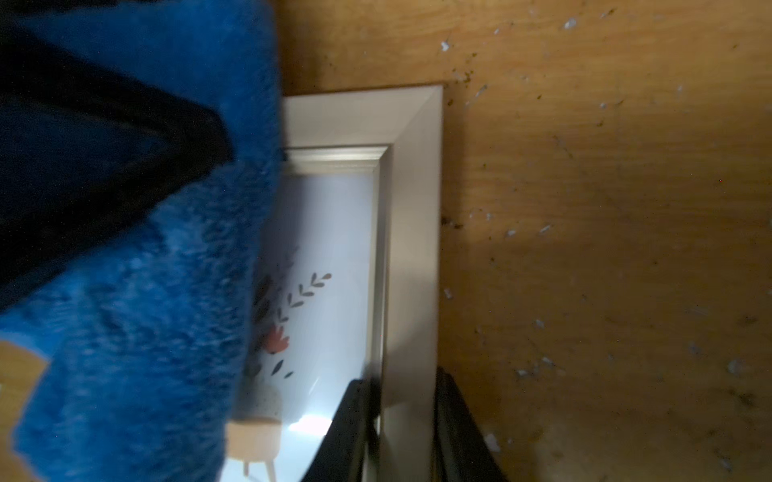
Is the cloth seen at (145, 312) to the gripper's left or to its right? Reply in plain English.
The cloth seen at (145, 312) is positioned to the gripper's left.
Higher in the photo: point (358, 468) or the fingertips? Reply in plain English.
In the photo, the fingertips appear higher than point (358, 468).
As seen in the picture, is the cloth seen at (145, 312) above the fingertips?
Yes.
